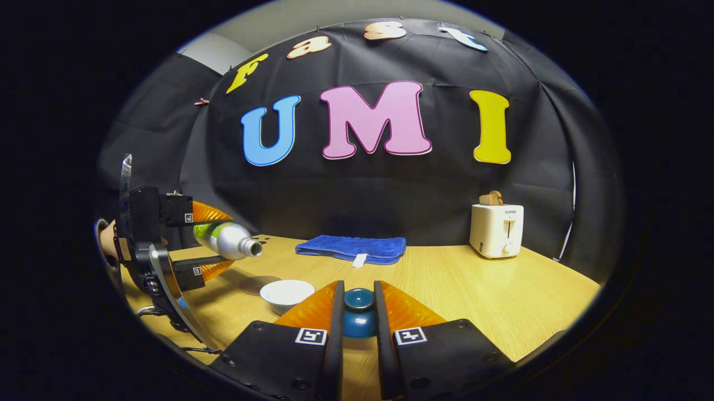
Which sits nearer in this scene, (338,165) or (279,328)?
(279,328)

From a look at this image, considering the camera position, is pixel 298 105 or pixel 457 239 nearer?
pixel 457 239

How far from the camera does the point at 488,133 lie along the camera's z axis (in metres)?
0.400

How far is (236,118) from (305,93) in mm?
471

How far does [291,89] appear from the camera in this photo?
59.9 centimetres

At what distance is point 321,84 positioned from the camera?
1.844 feet

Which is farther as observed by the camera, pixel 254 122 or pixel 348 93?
pixel 254 122

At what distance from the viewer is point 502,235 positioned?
32.5cm

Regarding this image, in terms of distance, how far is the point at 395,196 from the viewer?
572 millimetres

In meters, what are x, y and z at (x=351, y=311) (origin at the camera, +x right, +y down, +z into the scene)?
(-0.005, 0.083, 0.103)

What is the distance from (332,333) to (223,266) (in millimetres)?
240

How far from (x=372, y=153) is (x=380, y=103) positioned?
0.207 meters

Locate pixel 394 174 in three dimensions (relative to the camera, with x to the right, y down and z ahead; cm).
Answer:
(11.6, -11.1, 55.5)

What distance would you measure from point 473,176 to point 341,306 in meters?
0.554

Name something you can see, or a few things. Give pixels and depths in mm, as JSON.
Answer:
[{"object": "table", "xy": [474, 289], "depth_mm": 239}, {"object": "blue towel", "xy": [351, 248], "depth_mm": 554}, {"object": "toaster", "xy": [496, 229], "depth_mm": 335}, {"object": "dark blue lid", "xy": [358, 316], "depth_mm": 99}, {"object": "cup", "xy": [287, 294], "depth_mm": 210}]

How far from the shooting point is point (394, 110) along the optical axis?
1.635 ft

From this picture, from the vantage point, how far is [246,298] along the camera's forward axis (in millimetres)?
230

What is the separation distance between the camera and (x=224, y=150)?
30.17 inches
